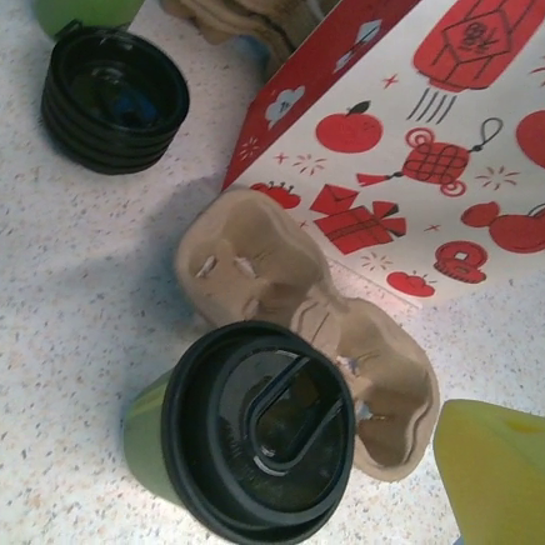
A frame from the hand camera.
The gift bag @ x=426, y=135 would fall on which page of a book spread, left or right, if the image is printed mirrored?
left
If this photo were printed and then turned round through a half circle, which side would the gift bag @ x=426, y=135 be on, left or right?
left
